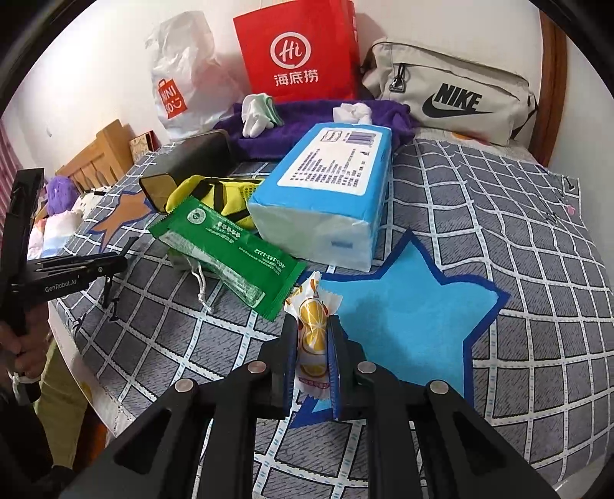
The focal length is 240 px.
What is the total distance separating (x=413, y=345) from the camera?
0.428ft

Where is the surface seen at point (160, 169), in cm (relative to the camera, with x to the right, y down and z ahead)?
(-18.1, -11.0, 22.6)

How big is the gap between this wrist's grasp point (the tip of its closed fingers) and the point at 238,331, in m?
0.06

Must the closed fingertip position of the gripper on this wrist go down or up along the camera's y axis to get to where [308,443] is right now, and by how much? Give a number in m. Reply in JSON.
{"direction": "down", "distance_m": 0.063}

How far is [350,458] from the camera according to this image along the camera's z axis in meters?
0.09

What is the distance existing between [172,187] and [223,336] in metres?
0.18

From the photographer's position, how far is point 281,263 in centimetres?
17.9

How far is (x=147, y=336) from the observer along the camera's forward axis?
0.16m

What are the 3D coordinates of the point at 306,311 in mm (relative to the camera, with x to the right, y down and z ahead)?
(-3, 24, 112)

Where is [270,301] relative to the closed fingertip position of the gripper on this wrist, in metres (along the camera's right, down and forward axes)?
(-0.030, -0.009, 0.032)

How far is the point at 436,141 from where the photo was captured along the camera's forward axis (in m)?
0.31

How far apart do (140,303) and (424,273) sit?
25.4 centimetres

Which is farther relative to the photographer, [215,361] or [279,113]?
[279,113]

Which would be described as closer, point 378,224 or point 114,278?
point 378,224

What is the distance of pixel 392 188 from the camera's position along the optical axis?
233 mm

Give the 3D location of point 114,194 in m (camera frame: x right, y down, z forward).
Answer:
(-0.420, -0.143, 0.357)

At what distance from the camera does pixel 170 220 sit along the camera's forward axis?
17.0cm

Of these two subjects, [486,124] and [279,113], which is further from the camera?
[279,113]

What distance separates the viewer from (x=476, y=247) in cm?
16.0

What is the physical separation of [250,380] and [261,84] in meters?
0.54

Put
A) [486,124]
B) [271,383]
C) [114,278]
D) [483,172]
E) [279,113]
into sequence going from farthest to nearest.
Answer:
[279,113] → [486,124] → [483,172] → [114,278] → [271,383]

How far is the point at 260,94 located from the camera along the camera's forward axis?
360 mm

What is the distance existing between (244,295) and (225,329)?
30 mm

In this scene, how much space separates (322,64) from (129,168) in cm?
91.3

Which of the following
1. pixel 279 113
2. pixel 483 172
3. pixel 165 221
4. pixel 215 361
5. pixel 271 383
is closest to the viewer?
pixel 271 383

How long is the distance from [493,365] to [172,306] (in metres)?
0.25

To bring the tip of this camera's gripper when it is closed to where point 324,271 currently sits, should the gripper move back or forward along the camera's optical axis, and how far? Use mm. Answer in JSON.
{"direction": "forward", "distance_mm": 51}
